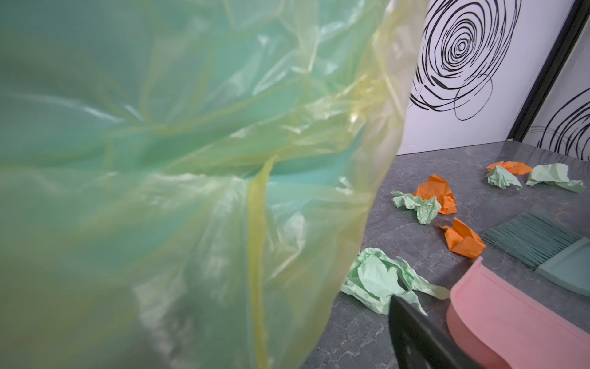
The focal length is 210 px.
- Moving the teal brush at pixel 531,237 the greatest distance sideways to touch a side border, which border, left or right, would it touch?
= left
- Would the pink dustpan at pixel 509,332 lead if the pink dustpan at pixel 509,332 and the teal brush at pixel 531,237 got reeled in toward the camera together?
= yes
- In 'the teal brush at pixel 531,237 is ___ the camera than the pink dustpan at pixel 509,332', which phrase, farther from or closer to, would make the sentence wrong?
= closer to
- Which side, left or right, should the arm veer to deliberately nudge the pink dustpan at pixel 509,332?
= right
